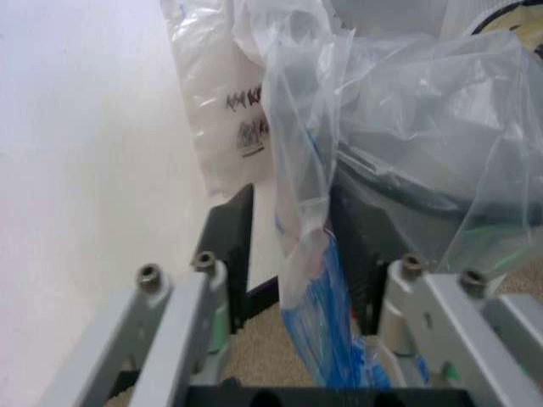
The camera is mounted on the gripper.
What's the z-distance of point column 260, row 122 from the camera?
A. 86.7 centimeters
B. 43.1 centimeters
B
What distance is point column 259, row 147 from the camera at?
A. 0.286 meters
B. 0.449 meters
B
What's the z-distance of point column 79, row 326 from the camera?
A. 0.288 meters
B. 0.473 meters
B
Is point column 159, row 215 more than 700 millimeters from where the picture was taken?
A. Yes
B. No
B
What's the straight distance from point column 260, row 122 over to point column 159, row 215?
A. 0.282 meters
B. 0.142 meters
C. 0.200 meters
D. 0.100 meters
C
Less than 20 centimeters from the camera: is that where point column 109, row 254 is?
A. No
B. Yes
A
